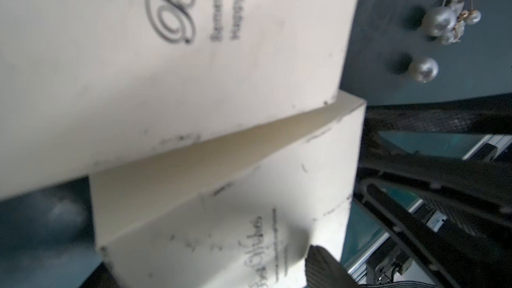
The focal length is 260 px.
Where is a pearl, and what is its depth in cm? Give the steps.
Location: (438, 22)
Edges: (439, 7), (439, 36)
Span in the image = 36 - 7 = 29 px
Physical span ≈ 1.4 cm
Depth = focal length × physical span / span in the image = 260 × 1.4 / 29 = 12.6 cm
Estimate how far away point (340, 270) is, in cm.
7.9
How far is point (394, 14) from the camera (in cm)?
11.5
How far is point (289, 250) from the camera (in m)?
0.092
